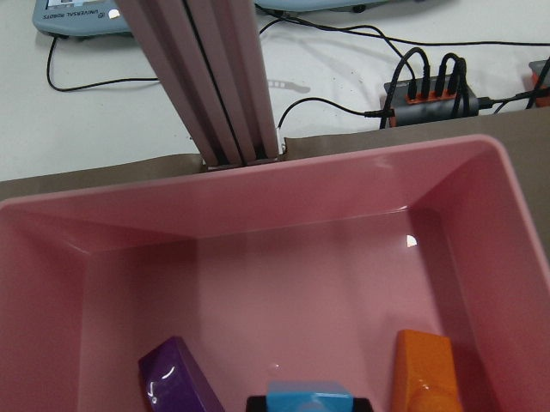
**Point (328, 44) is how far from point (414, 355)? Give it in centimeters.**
42 cm

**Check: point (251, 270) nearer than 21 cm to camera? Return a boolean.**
False

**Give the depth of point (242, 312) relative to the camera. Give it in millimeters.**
314 mm

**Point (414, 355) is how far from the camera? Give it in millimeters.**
265 mm

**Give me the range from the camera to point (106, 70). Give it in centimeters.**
56 cm

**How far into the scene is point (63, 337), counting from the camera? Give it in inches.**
12 in

